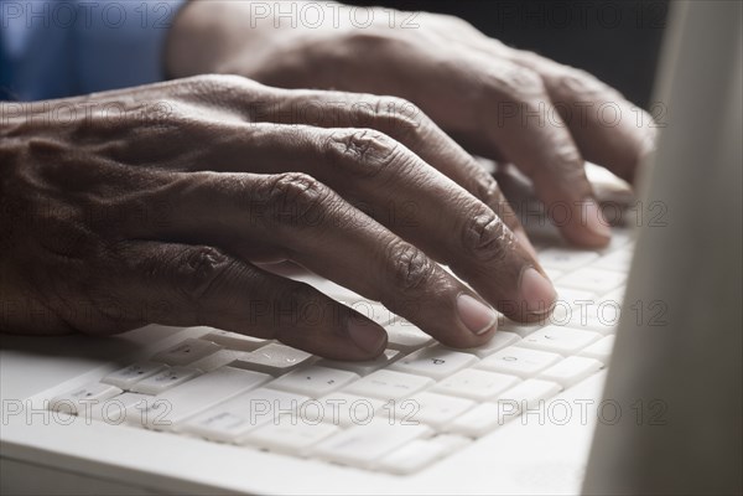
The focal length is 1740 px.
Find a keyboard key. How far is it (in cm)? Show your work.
Pixel: (203, 393)
Edges: (143, 418), (268, 375)
Size in the image = sqrt((268 - 143)**2 + (418 - 375)**2) = 132 px
Real size ~ 3.4 cm
Distance from the camera = focal length * real size / size in the image = 1740 * 3.4 / 132 = 44.8 cm
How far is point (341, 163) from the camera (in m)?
0.509
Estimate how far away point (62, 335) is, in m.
0.505
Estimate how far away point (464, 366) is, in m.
0.463
